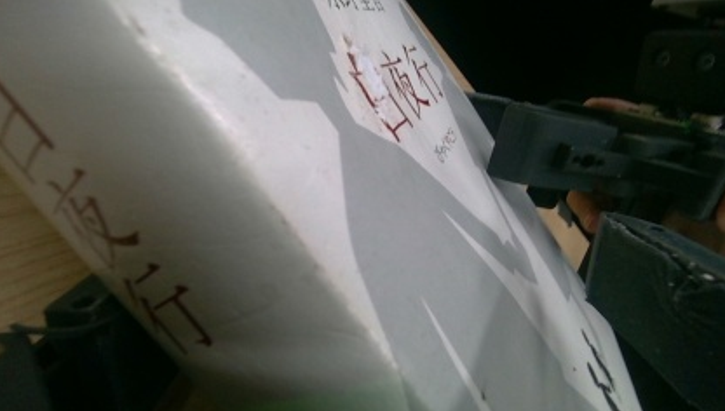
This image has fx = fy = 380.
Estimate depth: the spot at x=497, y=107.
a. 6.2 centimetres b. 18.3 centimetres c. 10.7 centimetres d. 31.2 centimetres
b.
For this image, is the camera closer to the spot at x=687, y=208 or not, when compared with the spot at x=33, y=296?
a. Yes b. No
b.
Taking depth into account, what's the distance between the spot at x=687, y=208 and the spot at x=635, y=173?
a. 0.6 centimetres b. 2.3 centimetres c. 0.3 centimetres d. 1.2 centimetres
b.
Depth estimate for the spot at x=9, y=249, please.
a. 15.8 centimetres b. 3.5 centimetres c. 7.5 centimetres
c.
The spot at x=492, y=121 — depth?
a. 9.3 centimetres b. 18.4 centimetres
b.
